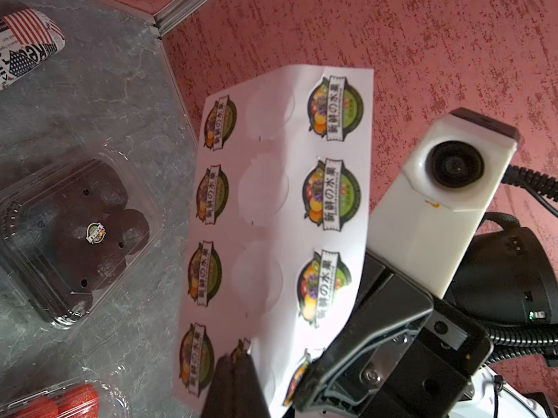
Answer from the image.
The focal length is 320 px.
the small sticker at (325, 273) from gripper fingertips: 38 mm
